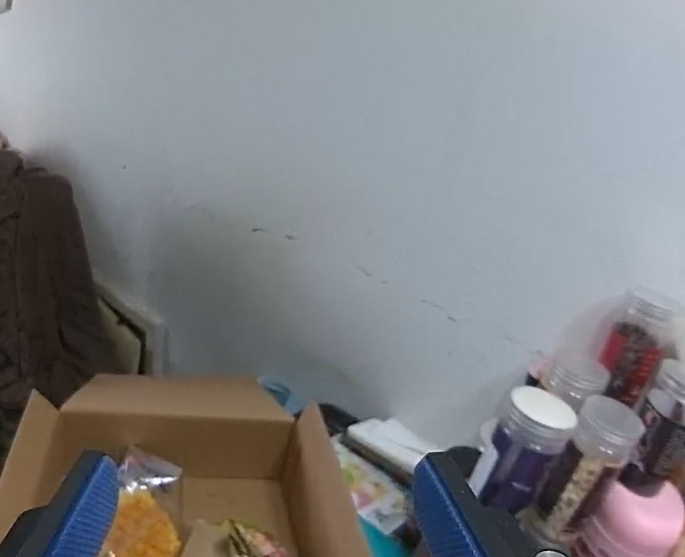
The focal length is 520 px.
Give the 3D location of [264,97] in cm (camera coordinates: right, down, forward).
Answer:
(-11.2, -27.5, 74.2)

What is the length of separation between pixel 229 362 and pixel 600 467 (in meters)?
0.674

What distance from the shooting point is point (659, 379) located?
0.381m

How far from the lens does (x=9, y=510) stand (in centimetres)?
28.1

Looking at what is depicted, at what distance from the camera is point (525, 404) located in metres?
0.359

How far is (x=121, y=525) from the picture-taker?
0.346 m

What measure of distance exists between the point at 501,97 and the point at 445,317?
26.4 cm

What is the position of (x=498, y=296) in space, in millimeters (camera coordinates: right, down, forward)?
(178, 18, 567)

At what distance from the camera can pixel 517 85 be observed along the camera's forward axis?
51.3 centimetres

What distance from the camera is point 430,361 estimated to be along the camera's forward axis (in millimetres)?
636

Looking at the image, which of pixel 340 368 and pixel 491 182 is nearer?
pixel 491 182

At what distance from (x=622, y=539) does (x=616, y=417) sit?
0.112 meters

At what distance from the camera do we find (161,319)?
3.318ft

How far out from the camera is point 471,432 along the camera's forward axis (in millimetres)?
606

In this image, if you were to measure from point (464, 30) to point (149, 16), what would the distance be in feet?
2.222

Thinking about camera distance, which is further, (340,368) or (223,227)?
(223,227)

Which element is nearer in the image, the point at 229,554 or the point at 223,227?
the point at 229,554
